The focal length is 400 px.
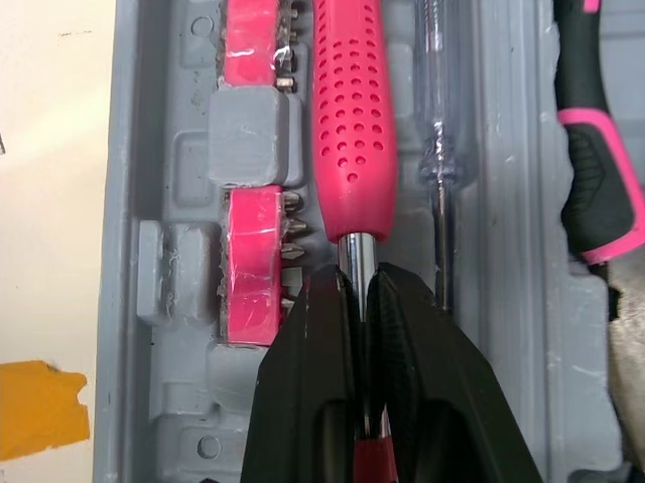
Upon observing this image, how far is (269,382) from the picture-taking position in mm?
65

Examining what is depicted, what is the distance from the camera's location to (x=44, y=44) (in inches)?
5.99

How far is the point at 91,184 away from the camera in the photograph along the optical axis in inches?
5.76

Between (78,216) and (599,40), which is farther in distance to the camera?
(78,216)

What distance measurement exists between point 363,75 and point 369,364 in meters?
0.074

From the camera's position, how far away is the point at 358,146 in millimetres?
103

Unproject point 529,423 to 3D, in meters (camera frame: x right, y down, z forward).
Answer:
(0.057, 0.050, 0.105)

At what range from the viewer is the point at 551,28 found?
0.110 meters

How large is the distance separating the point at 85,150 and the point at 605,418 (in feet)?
0.628

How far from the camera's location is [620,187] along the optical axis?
106mm

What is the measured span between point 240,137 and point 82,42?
0.085 m

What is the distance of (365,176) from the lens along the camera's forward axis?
0.101 meters

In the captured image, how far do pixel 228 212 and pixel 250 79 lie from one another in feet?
0.136

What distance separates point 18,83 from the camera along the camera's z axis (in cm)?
15.4

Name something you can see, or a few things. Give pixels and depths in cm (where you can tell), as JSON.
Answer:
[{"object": "clear screwdriver", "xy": [434, 92]}, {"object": "pink perforated handle", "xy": [352, 122], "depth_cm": 10.3}]

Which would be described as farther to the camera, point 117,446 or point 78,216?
point 78,216

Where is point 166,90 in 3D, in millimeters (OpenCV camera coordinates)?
(-53, -51, 134)
